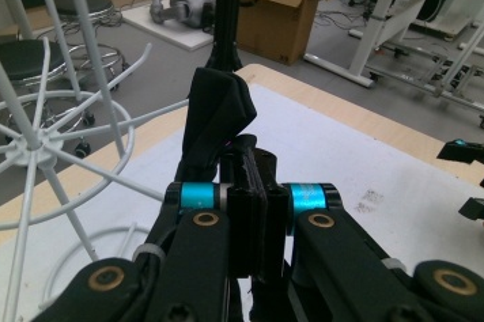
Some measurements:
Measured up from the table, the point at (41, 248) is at 0cm.
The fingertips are 23cm off the table.
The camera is 31cm above the table.
